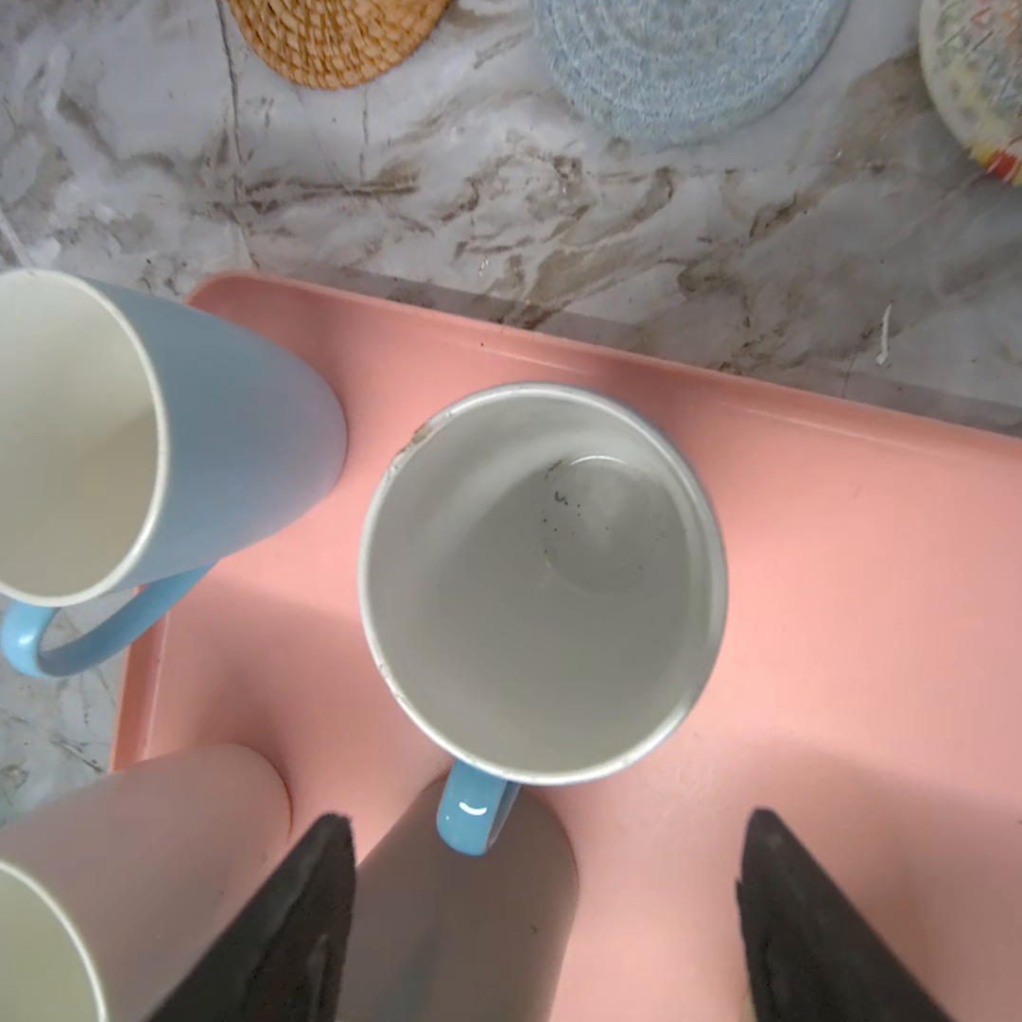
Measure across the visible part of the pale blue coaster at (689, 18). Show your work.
Actual size ≈ 10.0 cm
Edge pixels: (537, 33), (834, 33)
Apparent size = 834 - 537 = 297 px
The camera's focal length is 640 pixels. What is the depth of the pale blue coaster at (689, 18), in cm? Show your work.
Depth = focal length · actual size / apparent size = 640 · 10.0 / 297 = 21.5 cm
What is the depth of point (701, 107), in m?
0.216
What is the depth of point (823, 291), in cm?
21.7
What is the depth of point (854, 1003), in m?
0.062
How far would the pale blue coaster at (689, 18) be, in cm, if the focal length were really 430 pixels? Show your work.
Depth = focal length · actual size / apparent size = 430 · 10.0 / 297 = 14.5 cm
